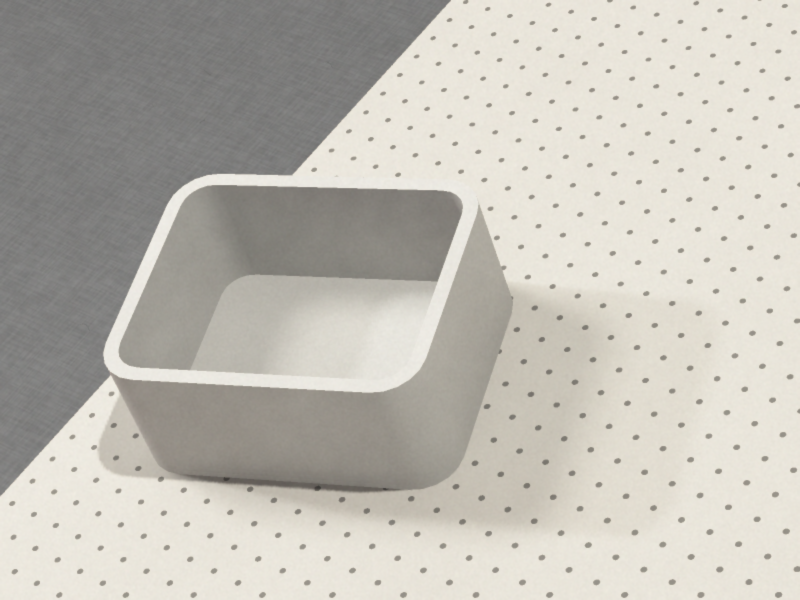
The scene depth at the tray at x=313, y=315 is 84.0 cm.
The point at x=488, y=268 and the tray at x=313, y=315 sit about 6.4 cm from each other.
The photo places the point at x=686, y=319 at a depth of 80.3 cm.
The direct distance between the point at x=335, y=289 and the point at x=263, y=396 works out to 8.0 cm.
